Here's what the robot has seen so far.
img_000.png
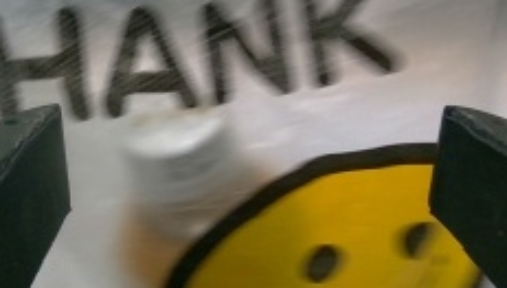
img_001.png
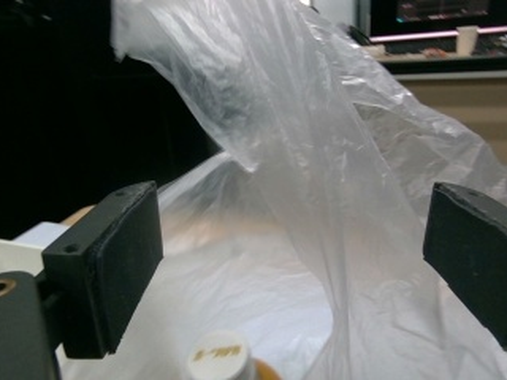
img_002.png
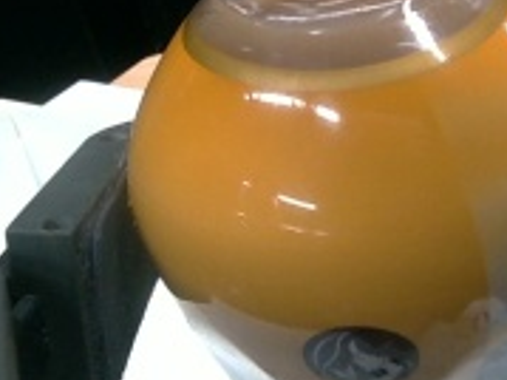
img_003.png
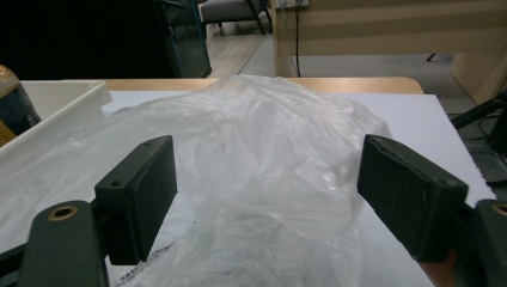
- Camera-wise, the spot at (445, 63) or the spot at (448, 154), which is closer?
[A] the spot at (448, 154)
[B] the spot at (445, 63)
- A
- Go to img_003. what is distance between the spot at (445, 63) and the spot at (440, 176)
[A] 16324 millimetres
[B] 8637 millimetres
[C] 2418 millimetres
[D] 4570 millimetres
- C
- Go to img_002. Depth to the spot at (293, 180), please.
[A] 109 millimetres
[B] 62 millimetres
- B
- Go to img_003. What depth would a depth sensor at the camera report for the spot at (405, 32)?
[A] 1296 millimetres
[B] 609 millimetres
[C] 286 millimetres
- A
